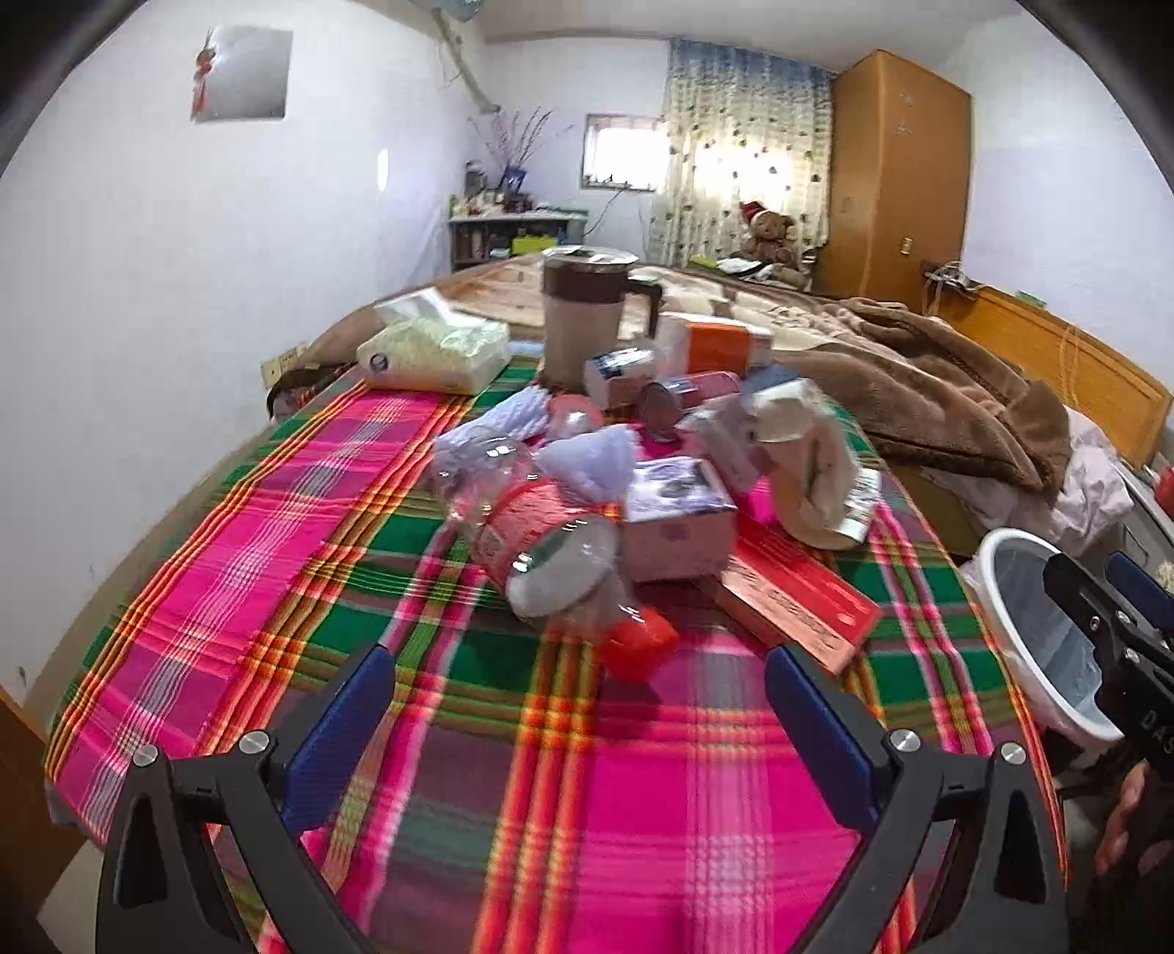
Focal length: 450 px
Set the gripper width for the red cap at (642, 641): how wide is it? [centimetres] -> 3.0 centimetres
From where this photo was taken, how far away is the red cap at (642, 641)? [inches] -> 6.3 inches
